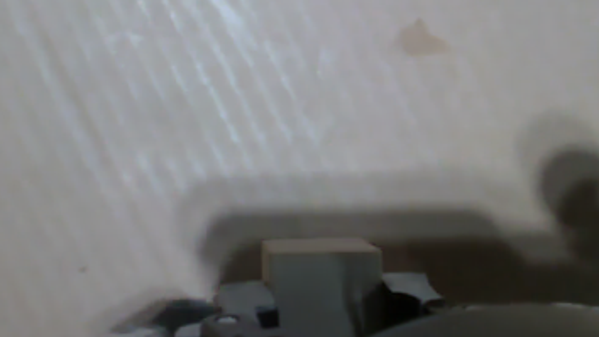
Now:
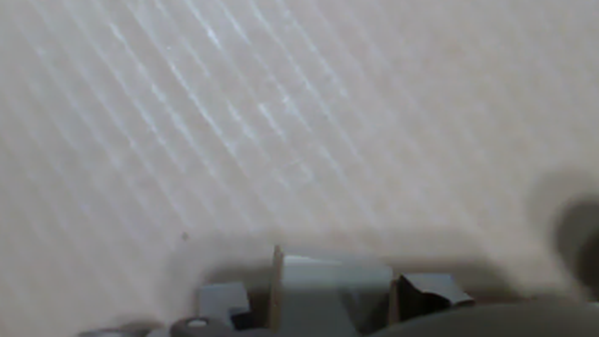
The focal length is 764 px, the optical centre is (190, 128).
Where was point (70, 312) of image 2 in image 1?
out of view
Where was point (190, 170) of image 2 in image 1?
[95, 210]
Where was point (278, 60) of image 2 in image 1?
[189, 121]
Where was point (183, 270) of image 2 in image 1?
[76, 299]
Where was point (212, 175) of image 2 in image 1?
[114, 217]
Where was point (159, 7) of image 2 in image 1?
[88, 57]
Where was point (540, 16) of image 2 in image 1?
[435, 115]
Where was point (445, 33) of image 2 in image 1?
[346, 118]
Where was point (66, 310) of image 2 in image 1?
out of view
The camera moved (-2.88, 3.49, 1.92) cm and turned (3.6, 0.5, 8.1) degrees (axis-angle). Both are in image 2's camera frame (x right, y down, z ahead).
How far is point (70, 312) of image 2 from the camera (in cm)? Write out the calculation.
In image 1: out of view, so can't triangulate
Depth by eye: about 23.3 cm
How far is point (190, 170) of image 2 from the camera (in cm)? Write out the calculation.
In image 1: (95, 210)
Lens distortion: small
Corrected for the turn = (95, 210) rotated by (-3.6, -0.5, -8.1) degrees = (103, 272)
Shift in y = 272 - 170 = 102 px
Pixels from centre = 272 - 128 = 144 px
Depth = (focal length * move down - pixels from centre * move ahead) / shift = (764 * 3.49 - 144 * 1.92) / 102 = (2666.36 - 276.48) / 102 = 2389.88 / 102 = 23.4 cm
